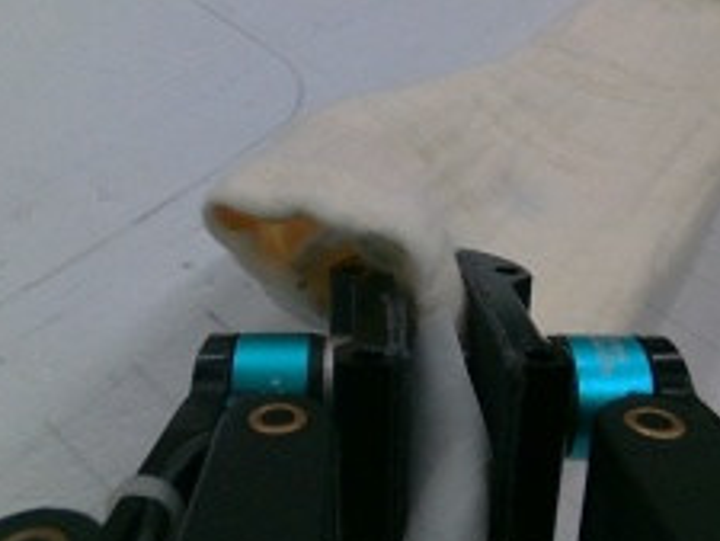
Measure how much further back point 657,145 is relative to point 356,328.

Estimated 0.111 m.

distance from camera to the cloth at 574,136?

Roughly 0.189 m.

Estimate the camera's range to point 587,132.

Estimated at 0.192 m.

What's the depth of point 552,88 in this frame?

Estimated at 0.202 m.

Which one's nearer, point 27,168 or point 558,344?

Point 558,344 is nearer the lens.

